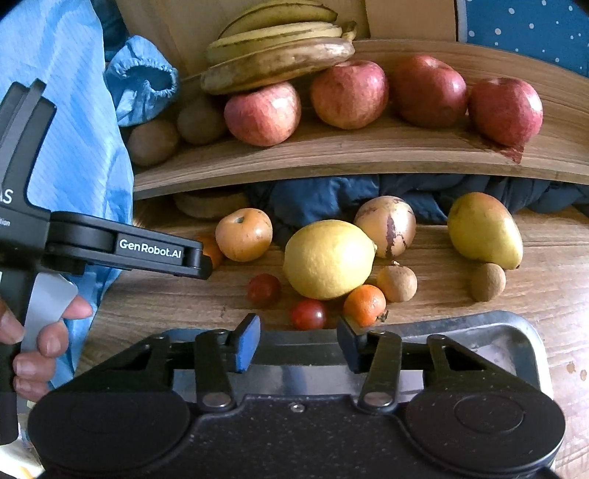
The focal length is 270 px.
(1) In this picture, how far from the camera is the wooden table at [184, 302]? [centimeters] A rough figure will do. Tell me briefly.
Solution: In camera coordinates, the wooden table at [184, 302] has a depth of 23cm.
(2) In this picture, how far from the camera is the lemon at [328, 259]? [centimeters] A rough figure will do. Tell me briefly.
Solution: In camera coordinates, the lemon at [328, 259] has a depth of 17cm.
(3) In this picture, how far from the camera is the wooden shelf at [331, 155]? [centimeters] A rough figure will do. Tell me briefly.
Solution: In camera coordinates, the wooden shelf at [331, 155] has a depth of 20cm.
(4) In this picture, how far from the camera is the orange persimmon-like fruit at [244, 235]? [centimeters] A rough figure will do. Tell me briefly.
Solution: In camera coordinates, the orange persimmon-like fruit at [244, 235] has a depth of 21cm.
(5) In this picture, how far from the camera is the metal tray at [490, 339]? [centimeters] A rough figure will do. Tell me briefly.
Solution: In camera coordinates, the metal tray at [490, 339] has a depth of 14cm.
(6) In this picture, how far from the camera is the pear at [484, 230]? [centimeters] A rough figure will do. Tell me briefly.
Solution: In camera coordinates, the pear at [484, 230] has a depth of 16cm.
